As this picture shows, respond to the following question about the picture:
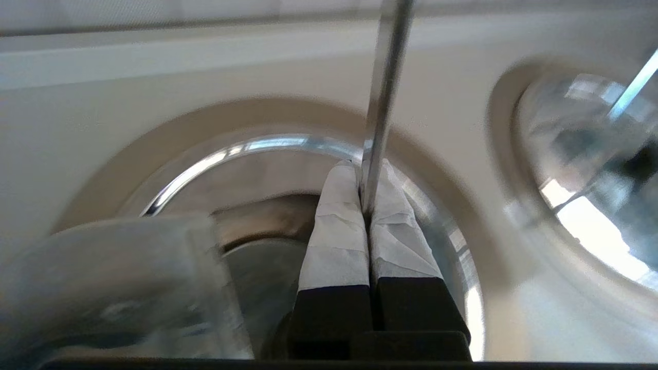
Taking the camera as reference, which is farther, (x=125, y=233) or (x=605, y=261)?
(x=605, y=261)

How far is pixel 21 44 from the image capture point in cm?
22.5

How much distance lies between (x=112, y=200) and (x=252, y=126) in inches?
4.36

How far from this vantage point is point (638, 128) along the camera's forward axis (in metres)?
0.377

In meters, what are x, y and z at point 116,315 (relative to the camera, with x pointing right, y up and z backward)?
(-0.119, -0.071, -0.185)

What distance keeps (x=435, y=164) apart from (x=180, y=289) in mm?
226

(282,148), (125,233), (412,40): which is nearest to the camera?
(125,233)

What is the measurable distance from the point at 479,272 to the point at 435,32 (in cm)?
26.4

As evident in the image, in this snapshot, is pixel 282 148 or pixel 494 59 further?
pixel 494 59

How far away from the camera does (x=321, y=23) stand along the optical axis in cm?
31.3

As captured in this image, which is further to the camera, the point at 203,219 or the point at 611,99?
the point at 611,99

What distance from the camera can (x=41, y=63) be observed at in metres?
0.231

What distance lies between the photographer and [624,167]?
34.5 centimetres

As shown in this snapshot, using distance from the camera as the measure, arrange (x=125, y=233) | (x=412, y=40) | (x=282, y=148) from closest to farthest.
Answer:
(x=125, y=233), (x=282, y=148), (x=412, y=40)

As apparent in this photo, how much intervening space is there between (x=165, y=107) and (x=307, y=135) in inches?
4.42

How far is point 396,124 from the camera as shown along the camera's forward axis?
12.35 inches

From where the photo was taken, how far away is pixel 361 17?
0.339 metres

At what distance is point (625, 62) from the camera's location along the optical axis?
447mm

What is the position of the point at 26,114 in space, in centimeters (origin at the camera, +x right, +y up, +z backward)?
(-21.0, 5.2, -22.9)

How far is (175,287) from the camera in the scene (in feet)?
0.662

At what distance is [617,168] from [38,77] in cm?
52.1

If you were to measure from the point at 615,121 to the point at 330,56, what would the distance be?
0.334 metres

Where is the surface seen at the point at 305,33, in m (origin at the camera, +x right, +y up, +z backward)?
(-0.022, 0.141, -0.302)
